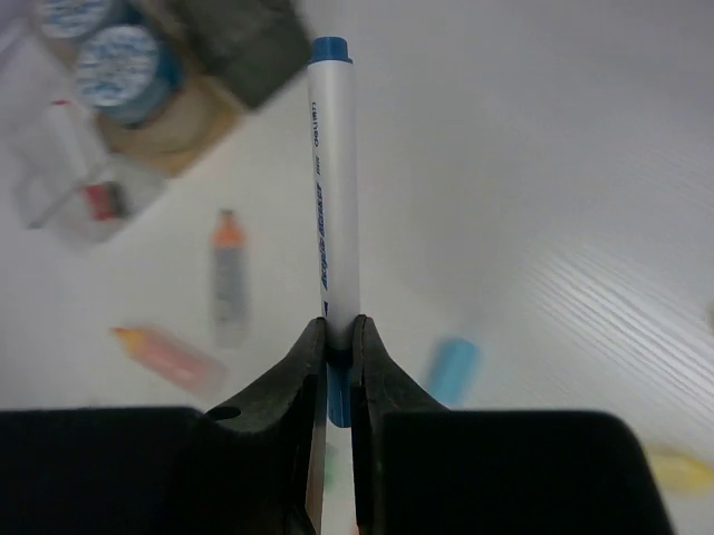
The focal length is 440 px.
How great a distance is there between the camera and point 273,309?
320 mm

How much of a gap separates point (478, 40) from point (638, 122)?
0.122 meters

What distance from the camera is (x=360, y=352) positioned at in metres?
0.108

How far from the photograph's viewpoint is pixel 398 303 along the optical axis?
299mm

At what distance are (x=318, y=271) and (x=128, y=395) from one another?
17.8 cm

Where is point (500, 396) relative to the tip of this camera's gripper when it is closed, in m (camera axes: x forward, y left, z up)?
(0.126, -0.094, -0.060)

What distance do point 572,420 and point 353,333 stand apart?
9.7cm

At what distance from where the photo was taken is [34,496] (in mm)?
30

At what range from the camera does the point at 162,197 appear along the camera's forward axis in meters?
0.357

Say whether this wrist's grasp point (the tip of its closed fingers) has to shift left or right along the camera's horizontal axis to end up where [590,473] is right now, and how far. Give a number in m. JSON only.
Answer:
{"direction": "right", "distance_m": 0.022}

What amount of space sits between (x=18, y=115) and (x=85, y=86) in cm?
16.7

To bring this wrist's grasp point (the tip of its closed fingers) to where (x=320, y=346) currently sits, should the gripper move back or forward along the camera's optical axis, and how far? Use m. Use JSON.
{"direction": "back", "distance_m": 0.035}

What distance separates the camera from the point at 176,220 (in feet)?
1.150

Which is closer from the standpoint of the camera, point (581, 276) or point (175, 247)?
point (581, 276)

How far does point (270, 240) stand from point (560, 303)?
0.204 m

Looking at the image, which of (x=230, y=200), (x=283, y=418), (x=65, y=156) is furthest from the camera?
(x=65, y=156)

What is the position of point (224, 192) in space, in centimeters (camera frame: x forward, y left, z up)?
(34.4, 10.5, 6.1)

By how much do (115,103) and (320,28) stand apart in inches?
6.46

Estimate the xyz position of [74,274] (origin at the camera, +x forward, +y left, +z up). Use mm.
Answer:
(366, 239, -3)

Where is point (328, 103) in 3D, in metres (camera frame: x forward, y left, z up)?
(0.123, 0.009, 0.047)

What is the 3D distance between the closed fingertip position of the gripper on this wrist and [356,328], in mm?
20

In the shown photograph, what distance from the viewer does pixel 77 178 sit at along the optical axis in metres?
0.378

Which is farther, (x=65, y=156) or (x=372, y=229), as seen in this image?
(x=65, y=156)

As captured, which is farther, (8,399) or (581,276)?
(8,399)

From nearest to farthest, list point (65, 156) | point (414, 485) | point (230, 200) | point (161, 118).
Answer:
1. point (414, 485)
2. point (161, 118)
3. point (230, 200)
4. point (65, 156)

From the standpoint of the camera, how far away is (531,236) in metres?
0.286

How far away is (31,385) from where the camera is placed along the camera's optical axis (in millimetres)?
359
